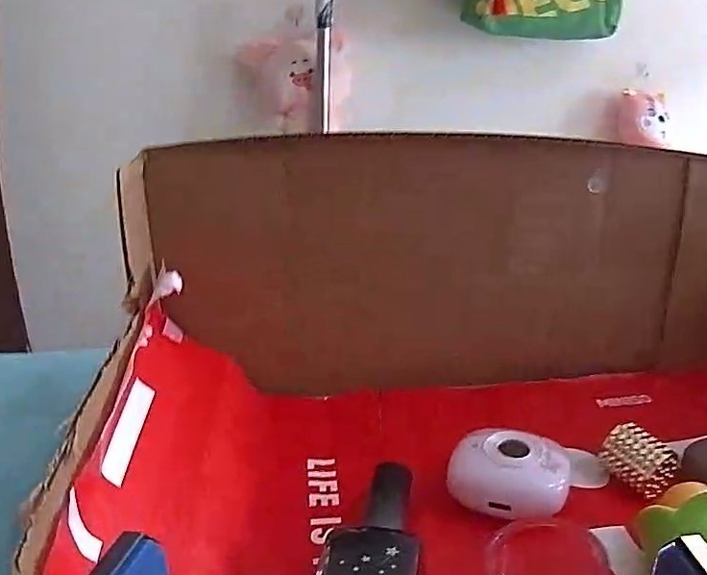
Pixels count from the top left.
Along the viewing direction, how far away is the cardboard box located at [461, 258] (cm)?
29.5 centimetres
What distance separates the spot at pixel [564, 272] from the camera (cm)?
30.1 centimetres
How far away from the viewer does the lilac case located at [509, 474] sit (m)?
0.215 metres
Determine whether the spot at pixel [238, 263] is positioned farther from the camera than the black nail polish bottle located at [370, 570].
yes
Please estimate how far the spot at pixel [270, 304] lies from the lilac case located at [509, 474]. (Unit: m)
0.145 metres
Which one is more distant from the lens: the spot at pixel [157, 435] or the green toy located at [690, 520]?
the spot at pixel [157, 435]
